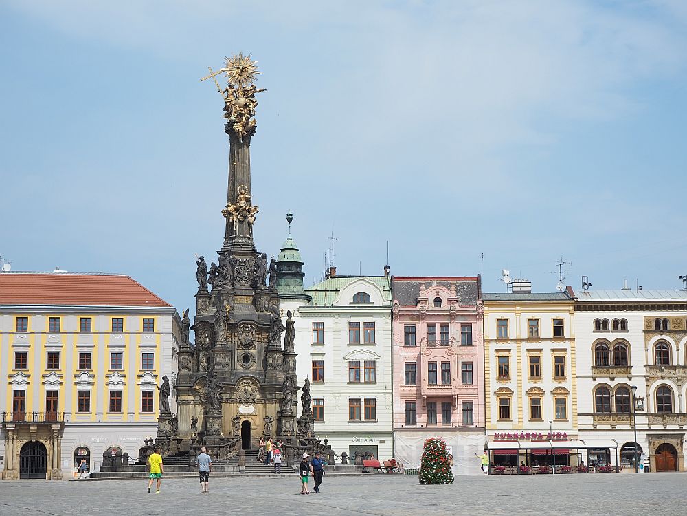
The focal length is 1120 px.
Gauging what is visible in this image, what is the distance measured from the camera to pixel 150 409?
258 ft

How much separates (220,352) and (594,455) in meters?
32.2

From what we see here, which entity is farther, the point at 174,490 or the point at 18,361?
the point at 18,361

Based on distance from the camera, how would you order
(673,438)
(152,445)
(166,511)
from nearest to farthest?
1. (166,511)
2. (152,445)
3. (673,438)

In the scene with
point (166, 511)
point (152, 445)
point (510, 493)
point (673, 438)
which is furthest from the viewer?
point (673, 438)

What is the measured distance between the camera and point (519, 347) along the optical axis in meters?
78.9

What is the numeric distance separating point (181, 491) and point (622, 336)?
1884 inches

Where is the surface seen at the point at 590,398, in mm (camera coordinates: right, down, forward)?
(17275, 9779, 78125)

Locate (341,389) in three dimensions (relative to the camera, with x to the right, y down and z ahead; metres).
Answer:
(-0.17, 9.27, 78.69)

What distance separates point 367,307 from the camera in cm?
7981

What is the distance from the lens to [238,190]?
60062mm

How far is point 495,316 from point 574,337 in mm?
5732

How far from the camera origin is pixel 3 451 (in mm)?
76188

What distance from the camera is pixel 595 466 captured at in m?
71.9

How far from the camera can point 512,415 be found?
78.2 m

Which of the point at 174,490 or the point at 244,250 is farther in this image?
the point at 244,250

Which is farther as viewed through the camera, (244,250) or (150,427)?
(150,427)

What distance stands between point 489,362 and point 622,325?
979 centimetres

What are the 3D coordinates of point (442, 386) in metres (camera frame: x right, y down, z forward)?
(6.91, 8.98, 78.25)

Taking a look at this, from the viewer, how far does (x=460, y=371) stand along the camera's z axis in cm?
7881

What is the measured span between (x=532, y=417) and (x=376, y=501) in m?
48.1

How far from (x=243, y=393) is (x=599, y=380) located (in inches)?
1247

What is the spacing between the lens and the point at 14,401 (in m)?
77.9
